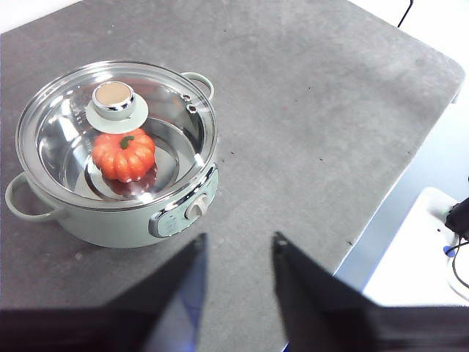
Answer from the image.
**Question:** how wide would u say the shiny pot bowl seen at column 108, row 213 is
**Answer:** Maybe 248 millimeters.

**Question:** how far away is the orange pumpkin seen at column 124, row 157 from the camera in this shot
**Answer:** The camera is 436 millimeters from the orange pumpkin seen at column 124, row 157.

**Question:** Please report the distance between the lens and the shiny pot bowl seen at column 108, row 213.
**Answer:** Approximately 370 millimeters.

